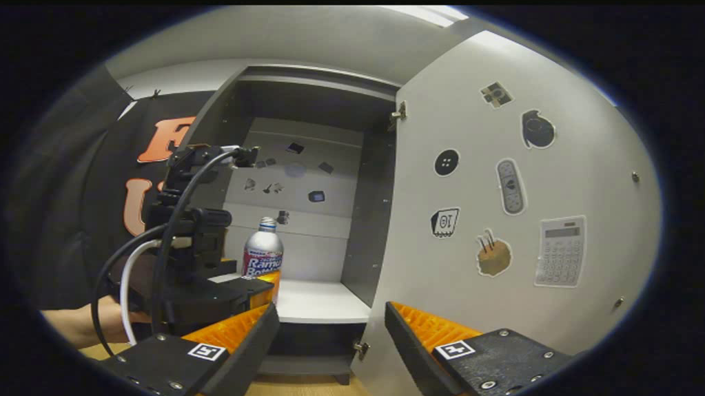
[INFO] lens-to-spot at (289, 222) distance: 22.7 inches
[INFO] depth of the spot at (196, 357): 1.5 inches
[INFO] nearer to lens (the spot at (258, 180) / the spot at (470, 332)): the spot at (470, 332)
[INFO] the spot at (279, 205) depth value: 22.7 inches
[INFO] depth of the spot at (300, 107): 21.2 inches
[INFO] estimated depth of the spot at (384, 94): 18.0 inches
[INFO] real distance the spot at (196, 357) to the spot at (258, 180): 23.0 inches
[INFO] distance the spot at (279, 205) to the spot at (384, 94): 18.0 inches
